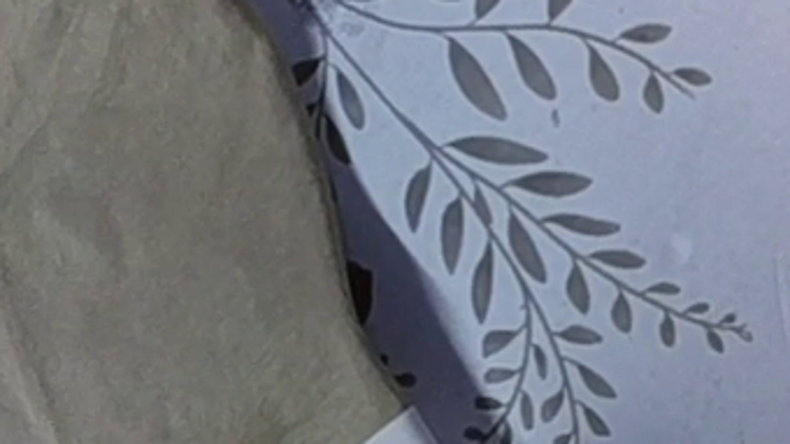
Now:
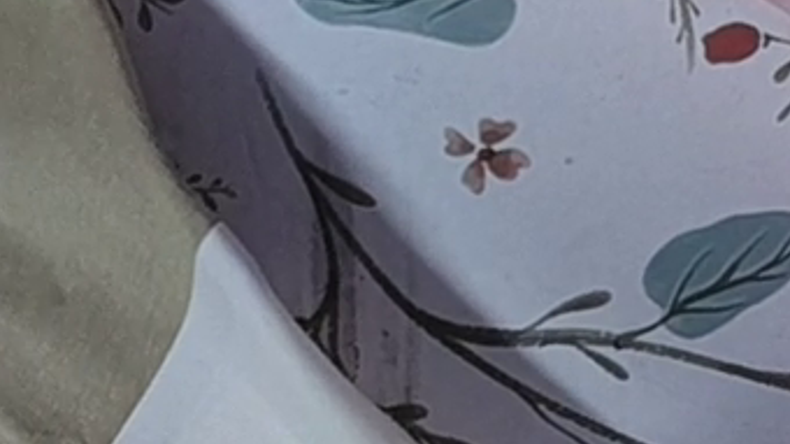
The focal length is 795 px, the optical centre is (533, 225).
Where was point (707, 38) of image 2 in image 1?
out of view
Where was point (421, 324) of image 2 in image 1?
out of view
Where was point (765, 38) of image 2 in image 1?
out of view
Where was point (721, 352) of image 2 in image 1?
out of view
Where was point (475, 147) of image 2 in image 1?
out of view
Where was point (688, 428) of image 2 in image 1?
out of view
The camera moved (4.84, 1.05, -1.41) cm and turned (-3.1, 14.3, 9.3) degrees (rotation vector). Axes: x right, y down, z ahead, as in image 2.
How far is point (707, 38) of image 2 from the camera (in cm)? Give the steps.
In image 1: out of view, so can't triangulate
Depth: about 10.7 cm
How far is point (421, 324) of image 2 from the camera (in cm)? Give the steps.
In image 1: out of view, so can't triangulate
Depth: about 11.2 cm
